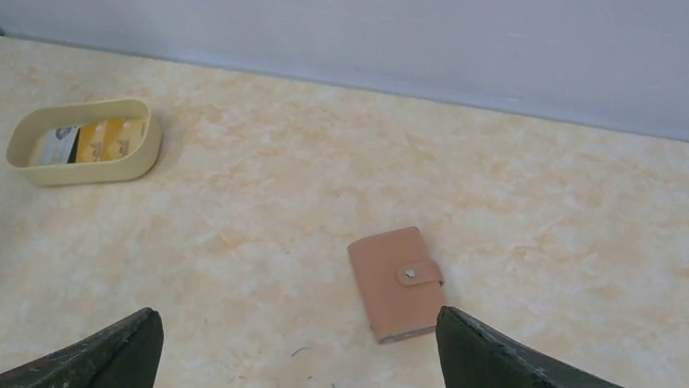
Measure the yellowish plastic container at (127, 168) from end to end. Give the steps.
Actual size ≈ 20.1 cm
Edges: (8, 148), (161, 137)
Size in pixels = √((161 - 8)² + (148 - 137)²) = 153 px
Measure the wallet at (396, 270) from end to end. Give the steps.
Actual size ≈ 10.7 cm
Edges: (385, 232), (415, 335)
Size in pixels = √((415 - 385)² + (335 - 232)²) = 107 px
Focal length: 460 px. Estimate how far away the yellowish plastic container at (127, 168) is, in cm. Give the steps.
Distance from the camera = focal length × actual size / size in pixels = 460 × 20.1 / 153 = 60.4 cm
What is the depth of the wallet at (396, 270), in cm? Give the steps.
Distance from the camera = focal length × actual size / size in pixels = 460 × 10.7 / 107 = 46.0 cm
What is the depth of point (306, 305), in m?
0.466
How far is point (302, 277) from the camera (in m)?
0.480
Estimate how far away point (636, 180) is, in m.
0.478
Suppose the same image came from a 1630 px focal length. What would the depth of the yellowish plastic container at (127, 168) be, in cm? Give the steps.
Distance from the camera = focal length × actual size / size in pixels = 1630 × 20.1 / 153 = 214.1 cm
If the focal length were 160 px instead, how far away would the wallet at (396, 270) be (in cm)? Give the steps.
Distance from the camera = focal length × actual size / size in pixels = 160 × 10.7 / 107 = 16.0 cm
